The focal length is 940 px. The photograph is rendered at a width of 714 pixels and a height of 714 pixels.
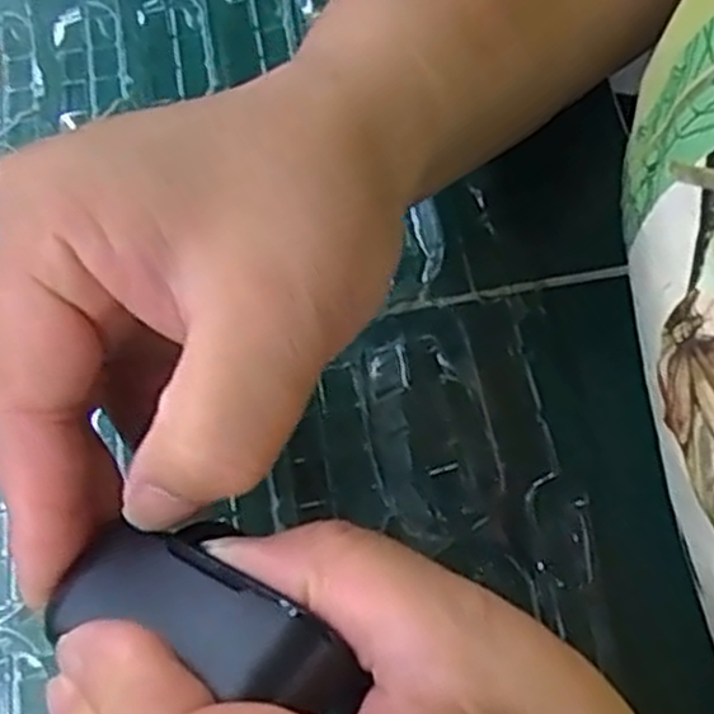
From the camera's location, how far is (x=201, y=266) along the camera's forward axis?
0.180 metres

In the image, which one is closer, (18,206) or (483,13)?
(18,206)

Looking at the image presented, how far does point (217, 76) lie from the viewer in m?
0.338

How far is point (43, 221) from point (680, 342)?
0.149 m

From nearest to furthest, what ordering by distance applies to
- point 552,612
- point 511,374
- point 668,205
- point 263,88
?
point 263,88 < point 668,205 < point 552,612 < point 511,374

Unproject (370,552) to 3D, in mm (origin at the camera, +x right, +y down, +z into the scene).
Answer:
(3, 38, 183)

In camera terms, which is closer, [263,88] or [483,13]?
[263,88]

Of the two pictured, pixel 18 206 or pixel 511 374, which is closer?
pixel 18 206

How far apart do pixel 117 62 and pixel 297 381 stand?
0.209 meters

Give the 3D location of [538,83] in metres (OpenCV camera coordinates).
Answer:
(0.051, -0.078, 0.263)

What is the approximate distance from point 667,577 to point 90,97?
0.260 metres

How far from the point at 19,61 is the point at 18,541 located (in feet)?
0.702

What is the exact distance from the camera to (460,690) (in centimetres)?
16.0

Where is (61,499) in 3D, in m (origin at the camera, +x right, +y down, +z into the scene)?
(-0.061, 0.029, 0.199)

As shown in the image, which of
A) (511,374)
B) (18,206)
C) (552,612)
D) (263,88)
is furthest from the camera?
(511,374)

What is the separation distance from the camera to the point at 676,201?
0.228 metres

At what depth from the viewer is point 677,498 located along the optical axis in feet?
0.832

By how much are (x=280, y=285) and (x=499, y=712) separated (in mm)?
85

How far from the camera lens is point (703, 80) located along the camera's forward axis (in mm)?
213

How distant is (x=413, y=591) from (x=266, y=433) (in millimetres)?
41

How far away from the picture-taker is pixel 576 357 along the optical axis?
31.2cm

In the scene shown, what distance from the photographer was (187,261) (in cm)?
18.1

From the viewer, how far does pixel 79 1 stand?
35.0 centimetres
